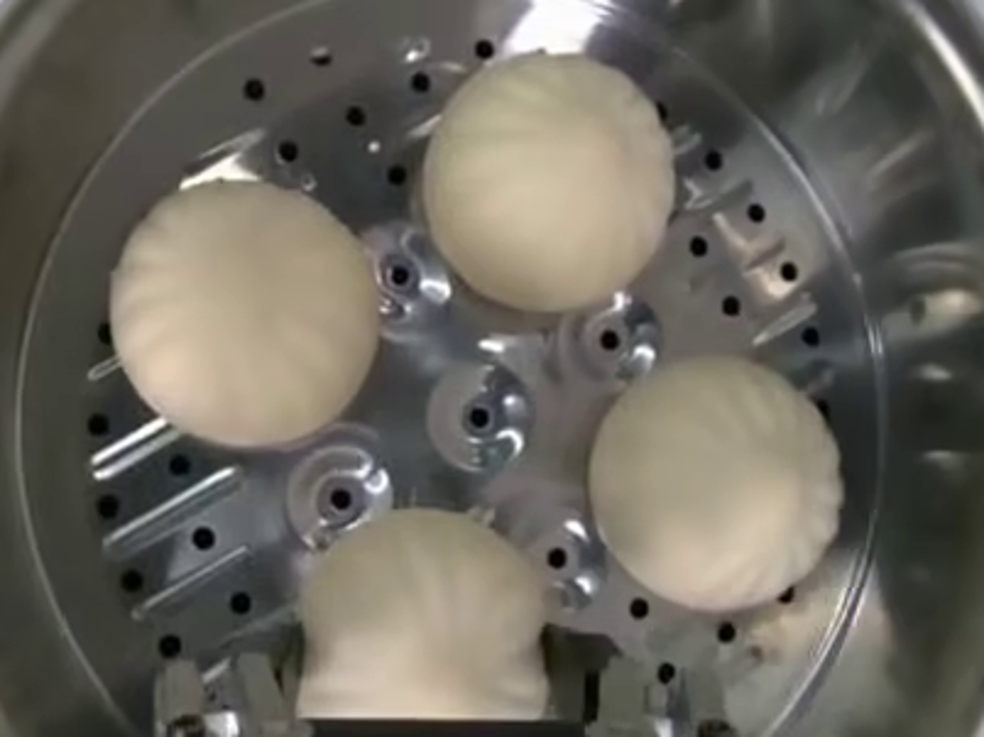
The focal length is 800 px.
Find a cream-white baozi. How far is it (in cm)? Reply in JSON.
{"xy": [715, 488], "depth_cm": 21.6}
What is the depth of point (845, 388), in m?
0.245
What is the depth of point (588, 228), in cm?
21.9
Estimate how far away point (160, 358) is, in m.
0.209
